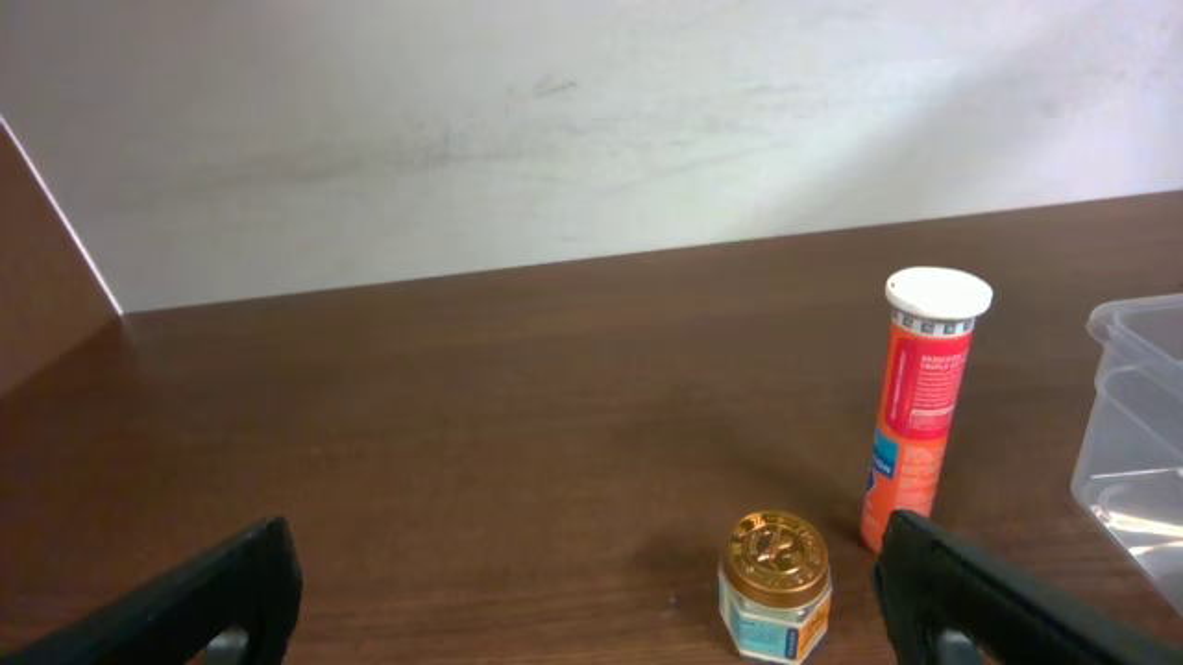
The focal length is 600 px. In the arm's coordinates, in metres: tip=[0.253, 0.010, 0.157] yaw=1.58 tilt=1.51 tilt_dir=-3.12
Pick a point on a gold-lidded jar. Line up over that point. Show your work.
Gold-lidded jar: at (775, 590)
Going straight down, the gripper lands: below the picture
Error right in the picture ≈ 0.052 m
Error up in the picture ≈ 0.075 m
Picture right, in the arm's axes = (cos(yaw), sin(yaw)) = (cos(1.58), sin(1.58)) = (-0.009, 1.000)
Picture up, in the arm's axes = (-sin(yaw), cos(yaw)) = (-1.000, -0.009)
Move = error right · picture right + error up · picture up = 0.052 · (-0.009, 1.000) + 0.075 · (-1.000, -0.009) = (-0.075, 0.051) m
New position = tip + move = (0.253, 0.010) + (-0.075, 0.051) = (0.178, 0.061) m
Length of the move = √((-0.075)² + 0.051²) = 0.091 m
Lined up already (within 0.02 m)? 0.091 ≥ 0.02, so no
